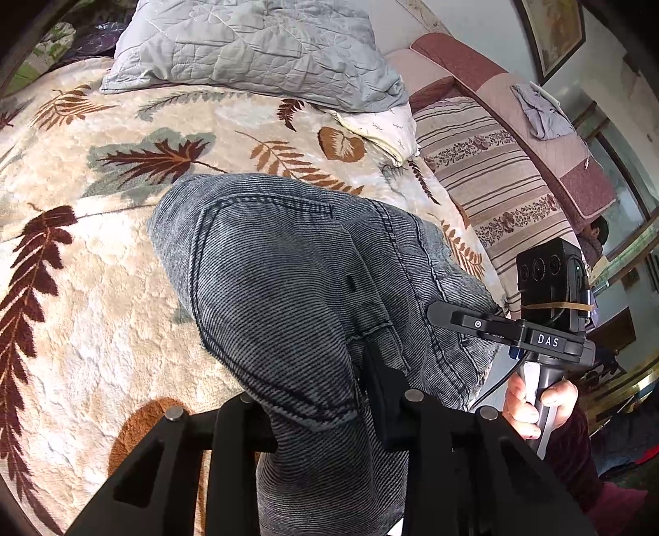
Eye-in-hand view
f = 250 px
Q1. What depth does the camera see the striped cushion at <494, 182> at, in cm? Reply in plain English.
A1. Roughly 57 centimeters.

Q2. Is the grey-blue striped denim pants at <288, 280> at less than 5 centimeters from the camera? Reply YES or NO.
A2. NO

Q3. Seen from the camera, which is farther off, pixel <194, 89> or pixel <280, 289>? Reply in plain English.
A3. Pixel <194, 89> is the more distant one.

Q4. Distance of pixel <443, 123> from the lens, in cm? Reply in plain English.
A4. Pixel <443, 123> sits about 64 centimeters away.

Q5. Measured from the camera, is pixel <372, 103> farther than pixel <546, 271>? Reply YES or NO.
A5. YES

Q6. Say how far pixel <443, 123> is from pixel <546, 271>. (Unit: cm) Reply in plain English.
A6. Straight line: 72 centimeters.

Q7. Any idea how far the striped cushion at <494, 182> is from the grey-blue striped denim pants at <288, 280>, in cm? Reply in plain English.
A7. Around 74 centimeters, point to point.

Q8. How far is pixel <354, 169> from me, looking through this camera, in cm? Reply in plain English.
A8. 39 centimeters or so.

